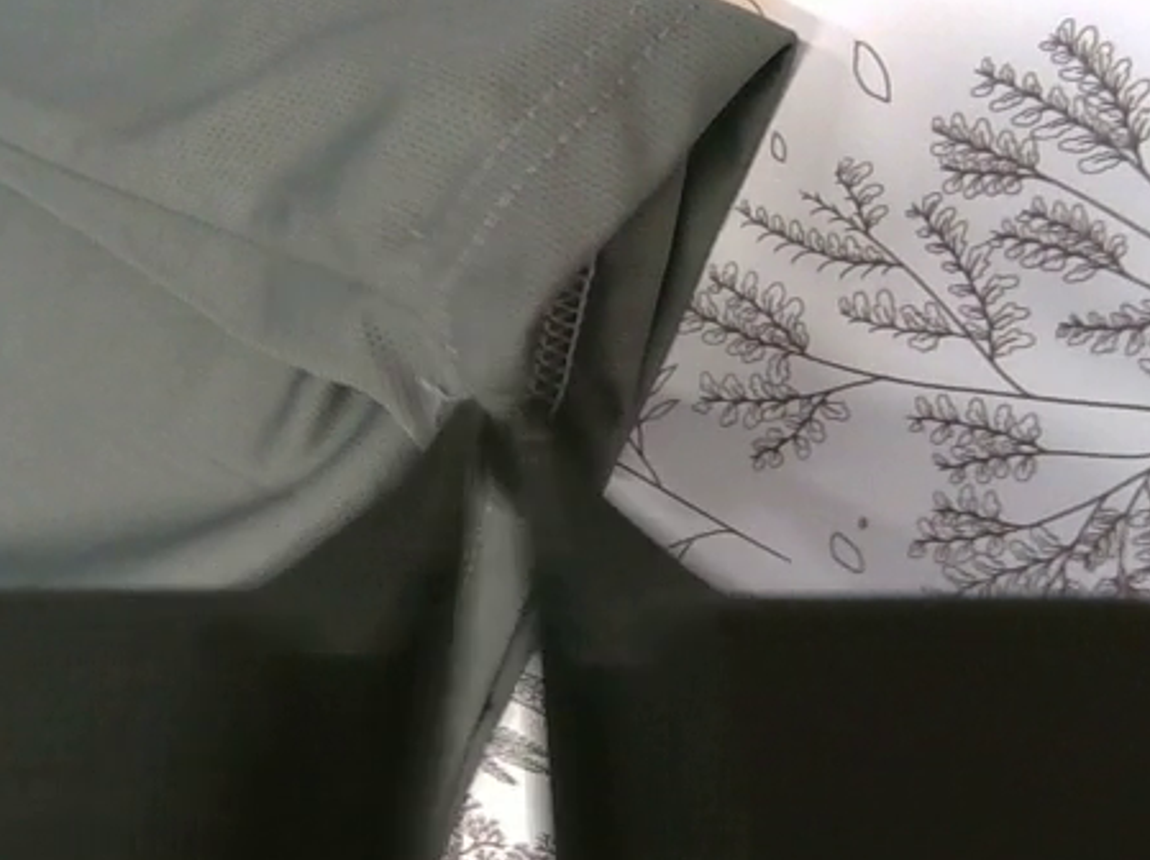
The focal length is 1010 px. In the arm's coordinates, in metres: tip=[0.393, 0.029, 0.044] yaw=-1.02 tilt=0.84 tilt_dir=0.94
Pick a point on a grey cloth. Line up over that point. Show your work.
Grey cloth: at (149, 152)
Spot straight below the gripper: (569, 383)
Gap right in the picture ≈ -0.077 m
Gap up in the picture ≈ 0.041 m
Picture right, in the arm's axes = (cos(yaw), sin(yaw)) = (cos(-1.02), sin(-1.02)) = (0.523, -0.852)
Picture up, in the arm's axes = (-sin(yaw), cos(yaw)) = (0.852, 0.523)
Move = gap right × picture right + gap up × picture up = -0.077 × (0.523, -0.852) + 0.041 × (0.852, 0.523) = (-0.005, 0.087) m
Goal = tip + move = (0.393, 0.029) + (-0.005, 0.087) = (0.388, 0.116) m
Length of the move = √((-0.005)² + 0.087²) = 0.087 m
Already lined up (within 0.02 m)? 0.087 ≥ 0.02, so no
